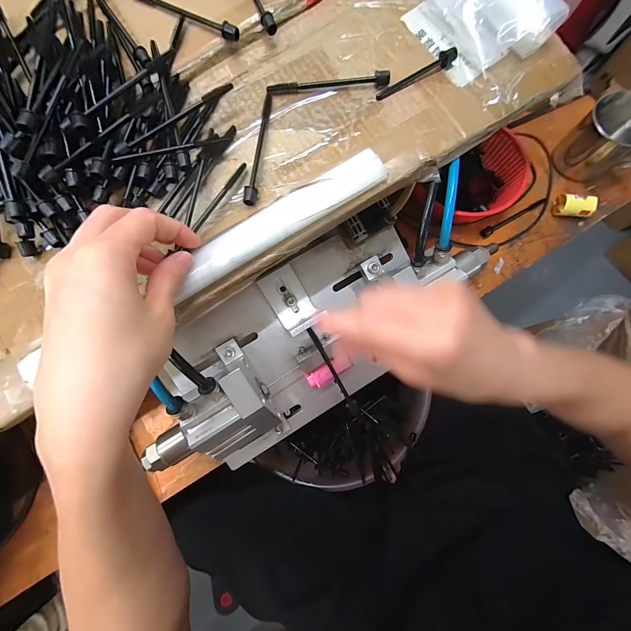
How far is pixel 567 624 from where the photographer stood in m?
0.339

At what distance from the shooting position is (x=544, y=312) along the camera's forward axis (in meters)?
1.302

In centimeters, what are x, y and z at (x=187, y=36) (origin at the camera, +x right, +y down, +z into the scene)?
(-10.6, -23.2, 24.2)

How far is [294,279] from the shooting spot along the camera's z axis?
0.969 ft

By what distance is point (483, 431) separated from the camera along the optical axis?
1.422ft

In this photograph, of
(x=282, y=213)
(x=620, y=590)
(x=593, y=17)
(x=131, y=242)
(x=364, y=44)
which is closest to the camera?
(x=131, y=242)

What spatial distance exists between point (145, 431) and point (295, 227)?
0.286 meters

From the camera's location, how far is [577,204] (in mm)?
354

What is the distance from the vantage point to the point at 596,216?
0.372 metres

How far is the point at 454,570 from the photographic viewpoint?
41.7 cm

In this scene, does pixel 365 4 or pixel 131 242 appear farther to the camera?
pixel 365 4

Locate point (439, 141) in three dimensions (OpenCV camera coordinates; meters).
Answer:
(0.099, -0.139, 0.233)

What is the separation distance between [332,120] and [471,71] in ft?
0.414

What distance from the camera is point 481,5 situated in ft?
0.761

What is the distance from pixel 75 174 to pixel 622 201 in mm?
594

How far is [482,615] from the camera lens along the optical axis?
0.385 metres

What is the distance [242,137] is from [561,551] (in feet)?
1.881

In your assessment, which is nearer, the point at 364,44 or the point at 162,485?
the point at 364,44

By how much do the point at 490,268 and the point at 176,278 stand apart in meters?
0.353

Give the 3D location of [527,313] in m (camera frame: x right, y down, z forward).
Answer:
(0.990, -0.011, 1.362)

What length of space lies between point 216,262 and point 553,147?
0.485m

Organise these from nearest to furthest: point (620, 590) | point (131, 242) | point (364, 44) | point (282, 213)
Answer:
point (131, 242) < point (282, 213) < point (364, 44) < point (620, 590)
